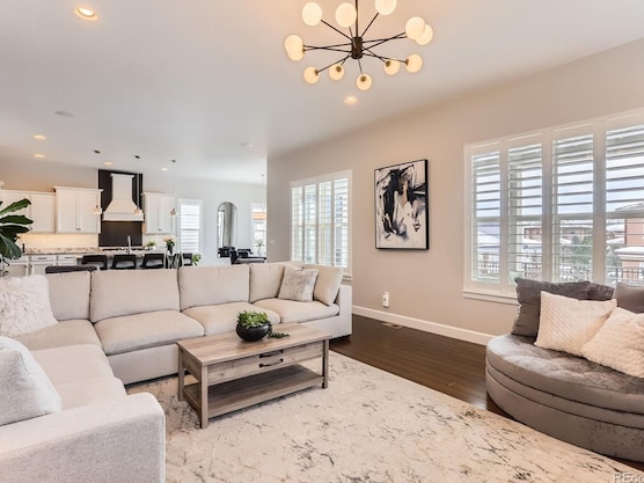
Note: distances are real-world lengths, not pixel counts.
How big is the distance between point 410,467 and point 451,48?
3.26 metres

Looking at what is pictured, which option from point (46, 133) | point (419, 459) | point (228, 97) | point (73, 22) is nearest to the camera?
point (419, 459)

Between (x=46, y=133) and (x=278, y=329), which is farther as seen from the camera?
(x=46, y=133)

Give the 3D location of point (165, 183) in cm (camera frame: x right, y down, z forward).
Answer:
(-434, -160, 966)

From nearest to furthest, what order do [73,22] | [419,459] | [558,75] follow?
[419,459] → [73,22] → [558,75]

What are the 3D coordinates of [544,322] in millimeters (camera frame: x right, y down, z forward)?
(1675, 609, 2664)

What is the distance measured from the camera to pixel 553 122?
3537 millimetres

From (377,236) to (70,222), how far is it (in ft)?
23.7

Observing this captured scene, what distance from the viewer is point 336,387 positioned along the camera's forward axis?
287 cm

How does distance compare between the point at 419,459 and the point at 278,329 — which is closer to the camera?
the point at 419,459

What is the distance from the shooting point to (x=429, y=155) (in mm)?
4597

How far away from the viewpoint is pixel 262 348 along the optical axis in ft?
8.21

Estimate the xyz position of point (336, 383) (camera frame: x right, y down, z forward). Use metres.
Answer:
(0.12, 1.19, 2.94)

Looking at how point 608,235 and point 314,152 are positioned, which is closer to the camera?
point 608,235

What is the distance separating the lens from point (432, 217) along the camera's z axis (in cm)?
457

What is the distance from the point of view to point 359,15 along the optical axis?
2746mm

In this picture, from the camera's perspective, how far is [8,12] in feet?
8.58

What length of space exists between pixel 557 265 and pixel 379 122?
9.82 ft

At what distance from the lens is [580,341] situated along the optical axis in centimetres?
244

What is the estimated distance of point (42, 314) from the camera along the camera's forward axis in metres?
2.86

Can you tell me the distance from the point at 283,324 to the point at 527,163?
303 centimetres

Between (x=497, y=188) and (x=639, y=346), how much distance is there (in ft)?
7.24

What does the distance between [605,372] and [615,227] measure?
1.65 m
